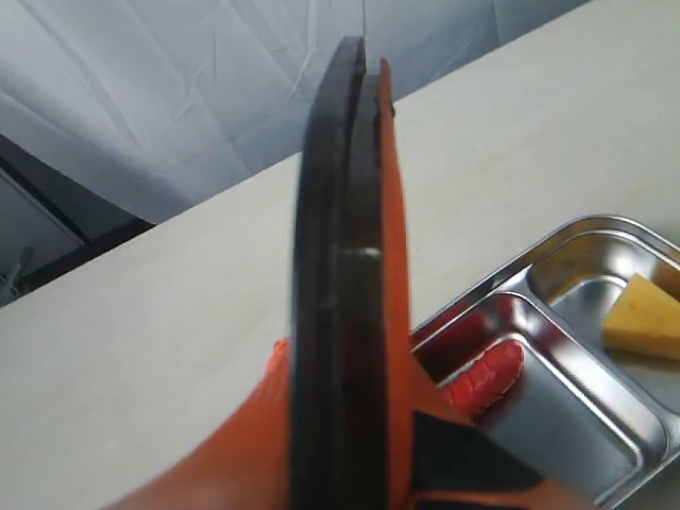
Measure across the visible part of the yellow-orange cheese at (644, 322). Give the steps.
True size ≈ 4.8 cm
Edges: (640, 353), (650, 281)
Apparent size = sqrt((650 - 640)^2 + (353 - 281)^2) = 73 px
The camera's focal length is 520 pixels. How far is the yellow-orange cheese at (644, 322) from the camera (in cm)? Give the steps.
Depth = focal length * true size / apparent size = 520 * 4.8 / 73 = 34.2 cm
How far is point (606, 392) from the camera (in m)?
0.337
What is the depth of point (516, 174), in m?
0.504
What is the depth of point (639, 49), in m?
0.559
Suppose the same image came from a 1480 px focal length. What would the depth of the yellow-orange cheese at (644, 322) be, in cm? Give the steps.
Depth = focal length * true size / apparent size = 1480 * 4.8 / 73 = 97.3 cm
